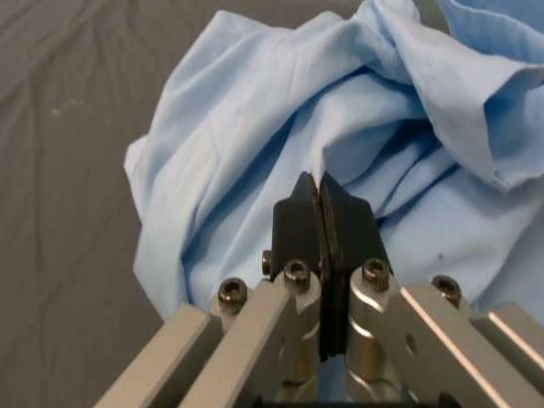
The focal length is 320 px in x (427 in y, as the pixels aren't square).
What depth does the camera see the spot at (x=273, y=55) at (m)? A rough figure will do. 0.17 metres
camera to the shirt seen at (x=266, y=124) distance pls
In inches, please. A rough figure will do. 6 inches
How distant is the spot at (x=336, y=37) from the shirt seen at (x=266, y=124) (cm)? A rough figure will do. 4 centimetres
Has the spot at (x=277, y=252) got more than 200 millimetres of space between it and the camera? No
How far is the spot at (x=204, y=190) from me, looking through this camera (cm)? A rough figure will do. 17 centimetres
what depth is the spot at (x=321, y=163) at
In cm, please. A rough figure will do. 14 centimetres
